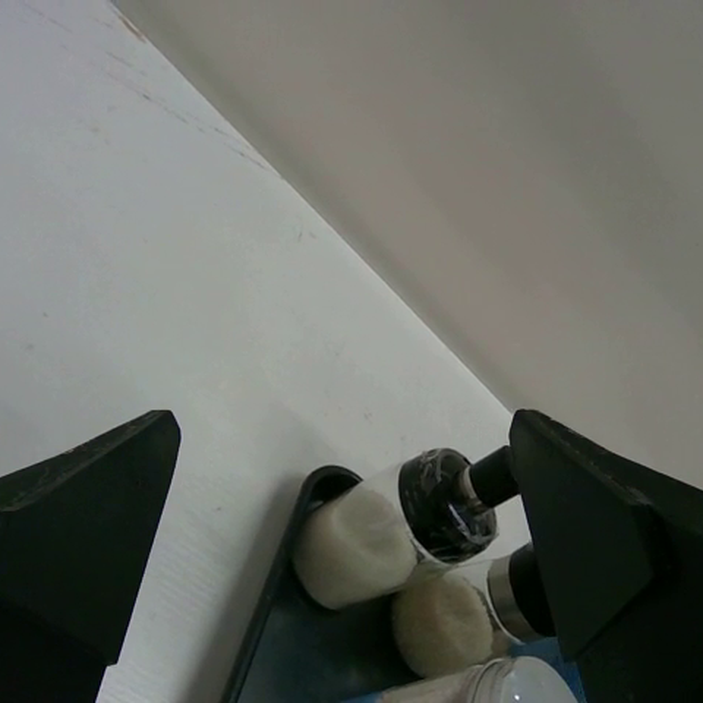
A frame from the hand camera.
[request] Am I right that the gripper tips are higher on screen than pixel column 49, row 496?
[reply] yes
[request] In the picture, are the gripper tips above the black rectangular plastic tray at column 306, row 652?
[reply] yes
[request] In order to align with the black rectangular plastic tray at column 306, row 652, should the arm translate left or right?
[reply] left
